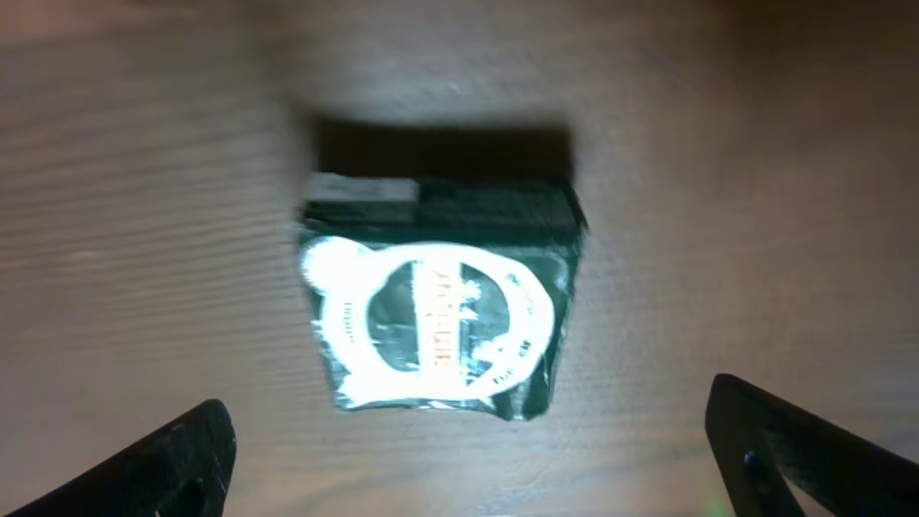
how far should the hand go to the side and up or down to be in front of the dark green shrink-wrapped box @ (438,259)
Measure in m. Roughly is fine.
Left: 0.00 metres, then up: 0.03 metres.

